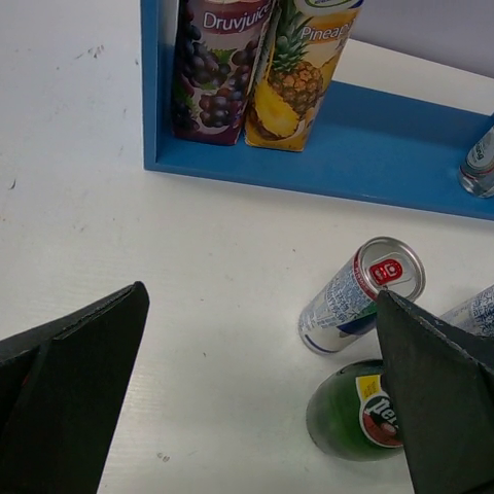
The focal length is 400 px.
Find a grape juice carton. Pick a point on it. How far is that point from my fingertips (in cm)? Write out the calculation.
Where the fingertips would meet: pixel (260, 297), depth ≈ 14.9 cm
Grape juice carton: pixel (219, 31), depth ≈ 32.3 cm
Forward = object depth - fingertip depth = 32.3 - 14.9 = 17.4 cm
Right of the fingertips ≈ -4.0 cm
Down from the fingertips ≈ -19.4 cm
Straight-line distance = √(forward² + right² + down²) = √(17.4² + (-4.0)² + (-19.4)²) = 26.4 cm
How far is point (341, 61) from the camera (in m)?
0.61
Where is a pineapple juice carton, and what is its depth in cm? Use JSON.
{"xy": [309, 33], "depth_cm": 33.9}
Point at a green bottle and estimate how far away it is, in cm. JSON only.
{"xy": [350, 416], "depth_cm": 26.9}
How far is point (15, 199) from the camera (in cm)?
37.2
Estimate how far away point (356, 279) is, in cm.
27.5
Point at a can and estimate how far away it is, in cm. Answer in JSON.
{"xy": [341, 314], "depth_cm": 30.7}
